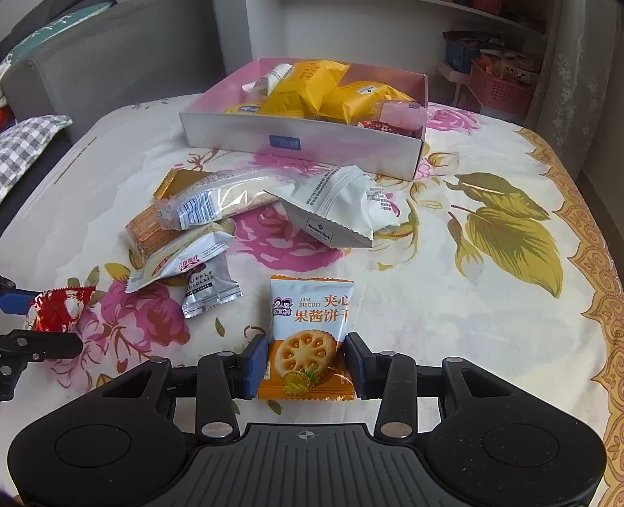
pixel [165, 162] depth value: 309mm
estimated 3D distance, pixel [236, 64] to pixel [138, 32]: 606mm
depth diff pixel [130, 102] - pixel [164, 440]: 556mm
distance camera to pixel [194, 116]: 284mm
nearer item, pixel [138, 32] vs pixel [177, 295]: Pixel [177, 295]
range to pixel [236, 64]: 1083mm
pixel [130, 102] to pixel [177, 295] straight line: 678mm
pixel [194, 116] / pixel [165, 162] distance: 64mm
